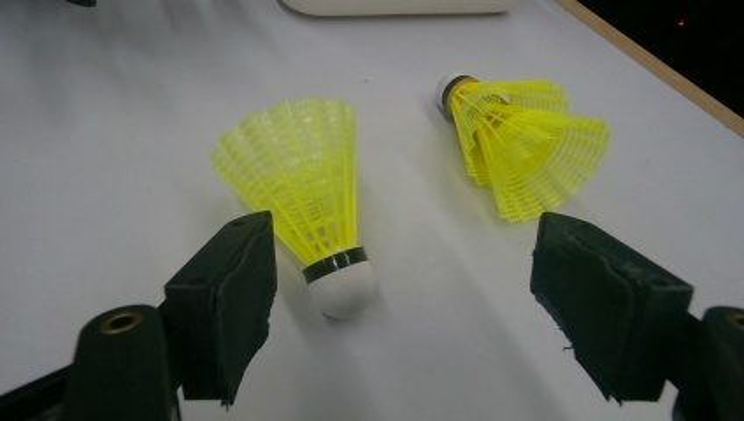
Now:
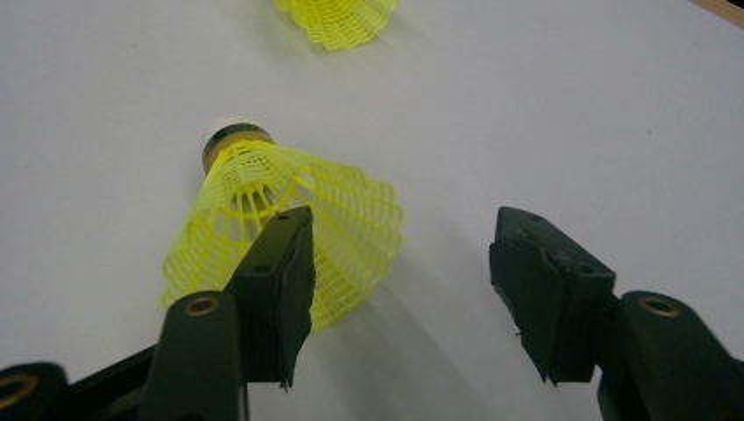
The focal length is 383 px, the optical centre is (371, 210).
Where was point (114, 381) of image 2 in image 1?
on the gripper
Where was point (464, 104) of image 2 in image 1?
hidden
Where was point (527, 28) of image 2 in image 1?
[680, 216]
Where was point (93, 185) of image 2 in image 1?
[313, 358]
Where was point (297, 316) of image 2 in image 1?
on the gripper
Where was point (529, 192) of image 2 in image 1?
out of view
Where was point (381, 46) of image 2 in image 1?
hidden
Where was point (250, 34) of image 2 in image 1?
[433, 190]
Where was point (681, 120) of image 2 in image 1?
out of view
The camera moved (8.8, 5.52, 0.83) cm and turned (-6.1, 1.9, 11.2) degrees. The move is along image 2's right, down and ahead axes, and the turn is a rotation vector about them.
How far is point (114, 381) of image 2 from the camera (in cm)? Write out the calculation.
Same point in image 1: it moves with the camera, so can't triangulate
Depth ≈ 6.0 cm
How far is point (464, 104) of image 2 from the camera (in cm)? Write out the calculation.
Same point in image 1: hidden, so can't triangulate
Depth ≈ 19.5 cm
